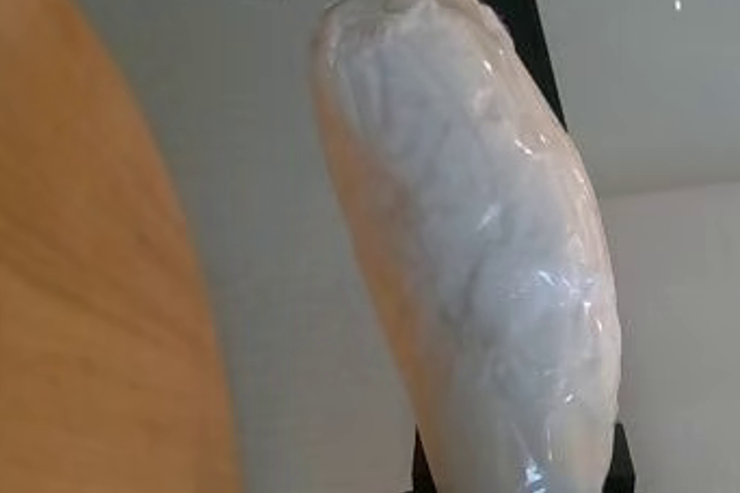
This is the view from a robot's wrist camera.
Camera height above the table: 0.175 meters
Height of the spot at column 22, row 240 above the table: 0.000 meters
